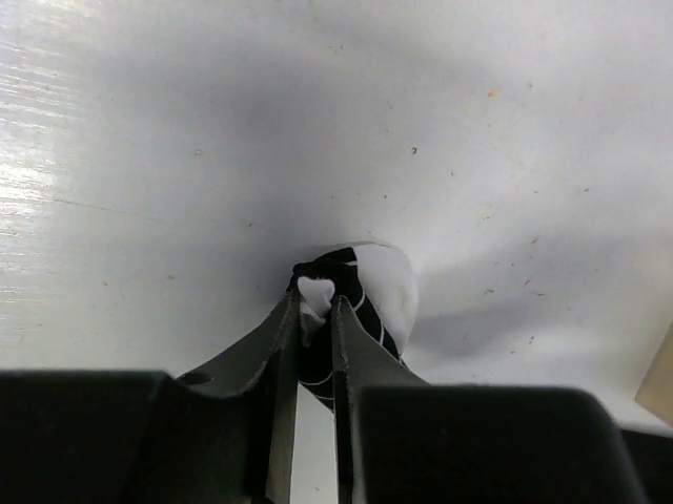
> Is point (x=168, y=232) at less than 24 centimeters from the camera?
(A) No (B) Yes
(B)
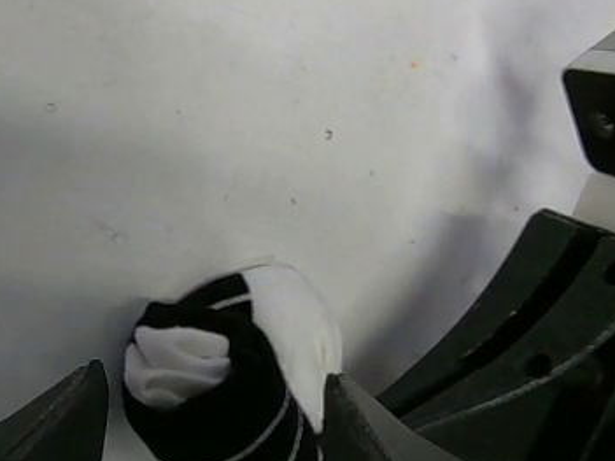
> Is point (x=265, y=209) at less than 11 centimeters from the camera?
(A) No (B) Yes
(A)
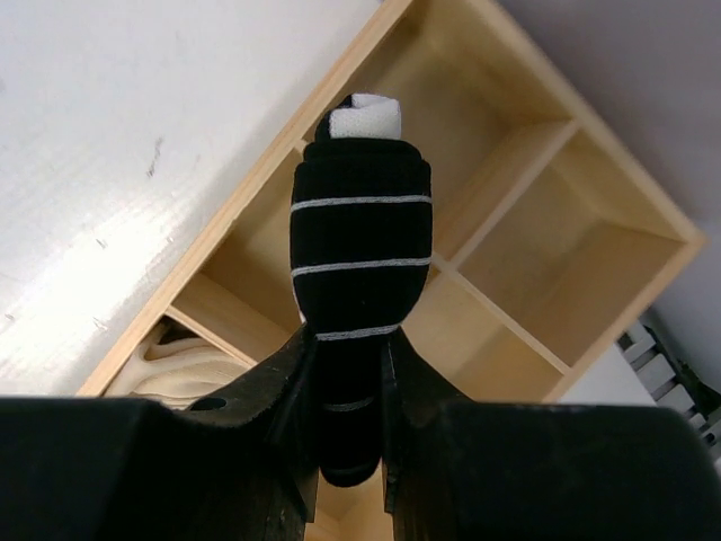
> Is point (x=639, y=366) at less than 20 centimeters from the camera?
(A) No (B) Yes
(A)
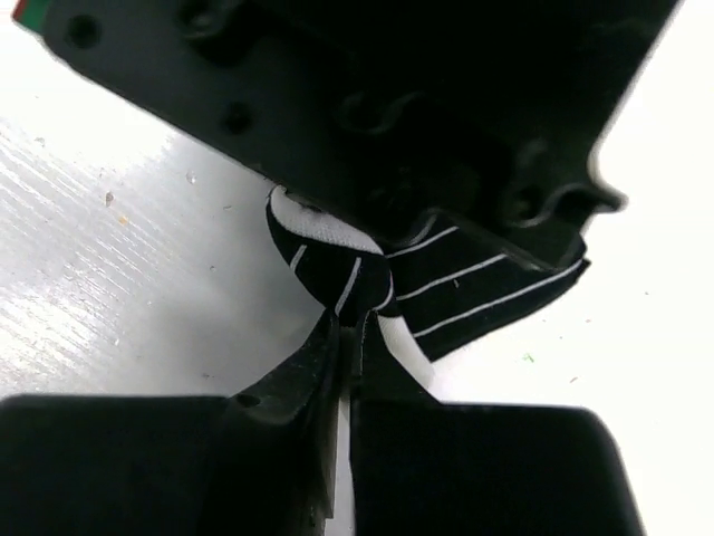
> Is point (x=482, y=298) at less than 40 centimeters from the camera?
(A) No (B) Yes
(B)
